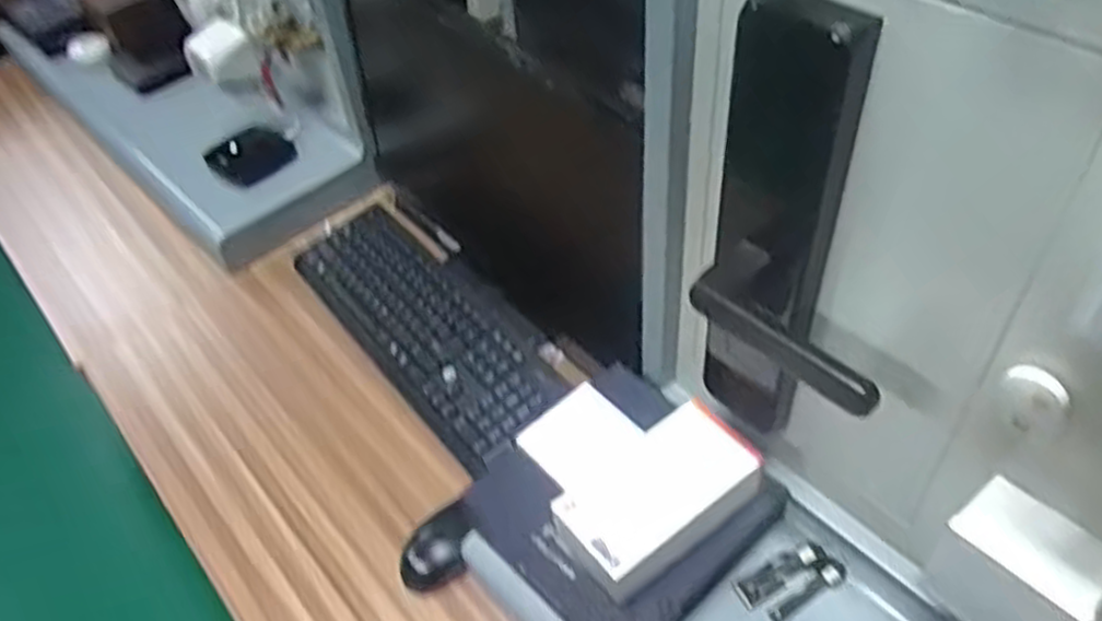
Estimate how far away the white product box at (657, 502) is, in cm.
66.1
